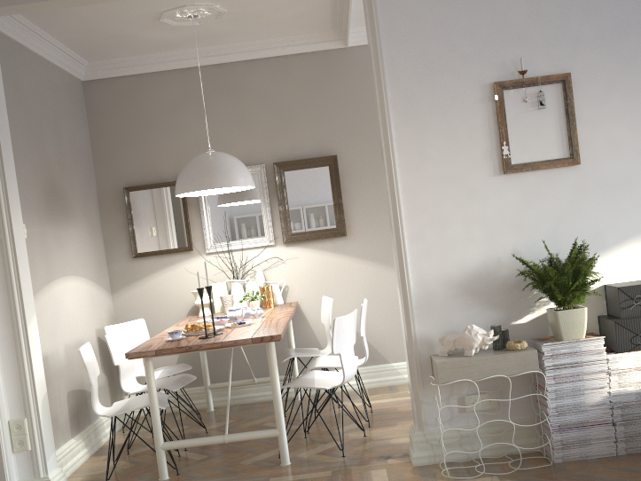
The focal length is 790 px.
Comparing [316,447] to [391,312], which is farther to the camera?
[391,312]

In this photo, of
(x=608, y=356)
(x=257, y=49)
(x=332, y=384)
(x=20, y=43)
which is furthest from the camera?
(x=257, y=49)

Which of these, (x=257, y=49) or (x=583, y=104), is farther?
(x=257, y=49)

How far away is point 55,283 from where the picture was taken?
503 cm

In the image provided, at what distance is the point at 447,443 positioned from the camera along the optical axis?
400 centimetres

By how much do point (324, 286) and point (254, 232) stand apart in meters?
0.70

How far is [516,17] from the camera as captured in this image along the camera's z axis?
404 centimetres

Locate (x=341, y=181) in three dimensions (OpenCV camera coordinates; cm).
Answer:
(17, -46, 619)

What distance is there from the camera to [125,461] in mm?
4855

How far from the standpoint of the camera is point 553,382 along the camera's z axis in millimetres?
3794

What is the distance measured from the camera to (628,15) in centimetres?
404

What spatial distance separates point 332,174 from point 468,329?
2615 millimetres

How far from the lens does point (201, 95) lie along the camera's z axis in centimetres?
620

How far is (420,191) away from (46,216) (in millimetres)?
2470

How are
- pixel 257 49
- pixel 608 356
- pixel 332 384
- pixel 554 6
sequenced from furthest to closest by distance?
pixel 257 49 → pixel 332 384 → pixel 554 6 → pixel 608 356

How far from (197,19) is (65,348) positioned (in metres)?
2.34

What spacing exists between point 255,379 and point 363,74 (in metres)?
2.51

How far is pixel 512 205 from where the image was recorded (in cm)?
405

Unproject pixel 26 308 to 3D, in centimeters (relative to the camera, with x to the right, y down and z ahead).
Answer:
(-155, 36, 413)

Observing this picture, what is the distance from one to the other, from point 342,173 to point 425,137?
2.17 meters

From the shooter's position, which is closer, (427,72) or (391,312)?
(427,72)

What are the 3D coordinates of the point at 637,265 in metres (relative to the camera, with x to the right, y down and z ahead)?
(1.64, 0.13, 4.05)

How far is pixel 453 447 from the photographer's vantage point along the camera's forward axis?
4.04 meters
